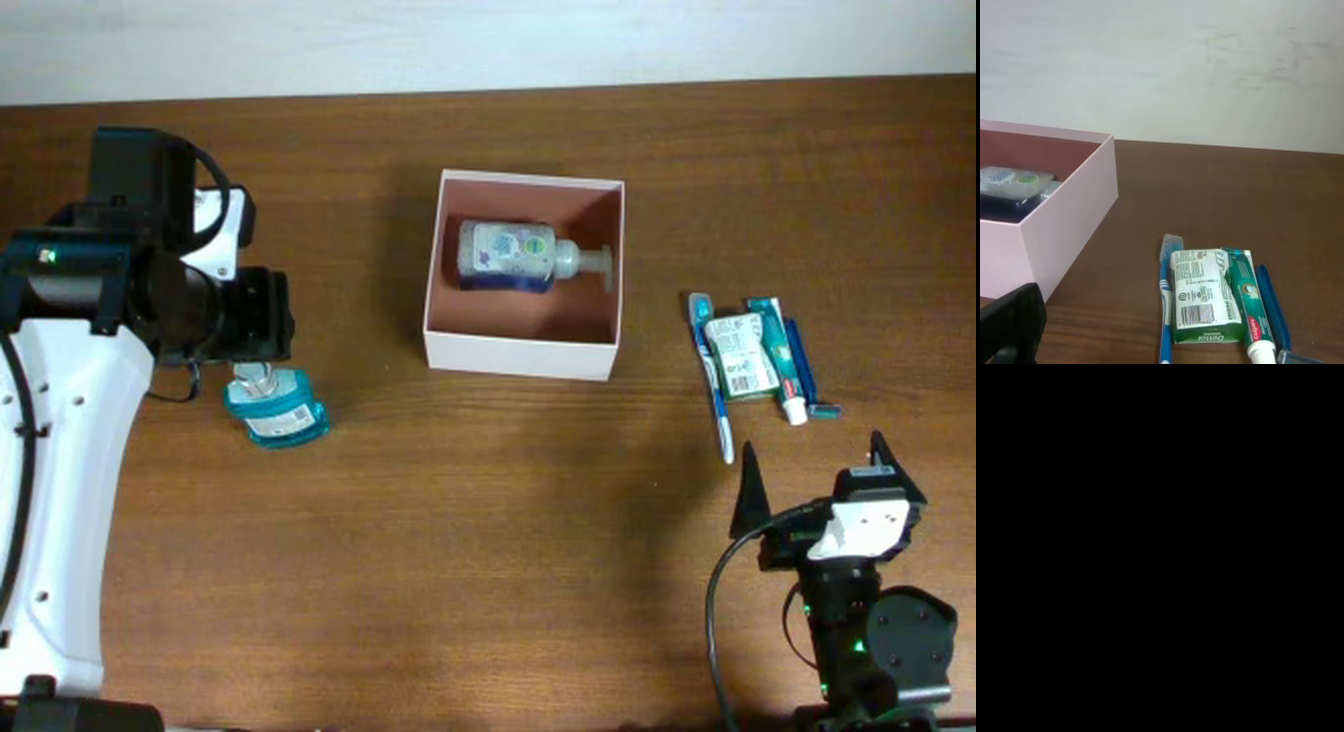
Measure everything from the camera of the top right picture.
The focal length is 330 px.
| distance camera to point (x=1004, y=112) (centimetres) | 64 |
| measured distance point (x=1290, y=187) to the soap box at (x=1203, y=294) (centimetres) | 29 |
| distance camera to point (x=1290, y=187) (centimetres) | 49 |
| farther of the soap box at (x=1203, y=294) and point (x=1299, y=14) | point (x=1299, y=14) |
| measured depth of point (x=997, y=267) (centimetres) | 28 |
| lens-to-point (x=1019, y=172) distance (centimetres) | 42 |
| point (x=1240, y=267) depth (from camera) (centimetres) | 32 |
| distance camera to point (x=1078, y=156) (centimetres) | 44 |
